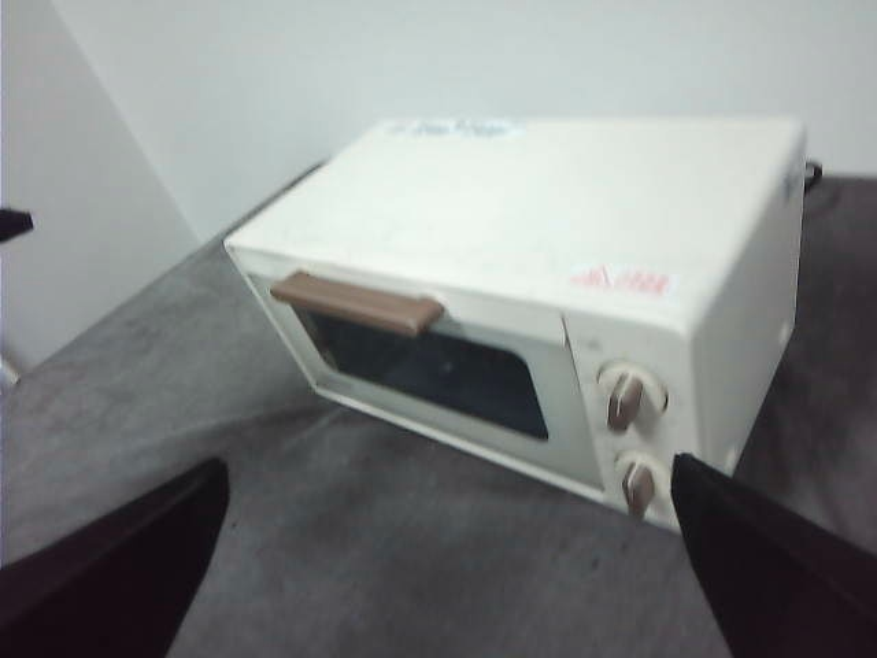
Should the end effector go left or right so it's aligned with the handle @ (388, 311)? Reply in plain English. Relative to the gripper, the handle @ (388, 311) is on the left.
How far forward must the end effector still travel before its fingertips draw level with the handle @ (388, 311), in millimeters? Reply in plain English. For the fingertips to be even with the handle @ (388, 311), the arm must advance 246 millimetres.
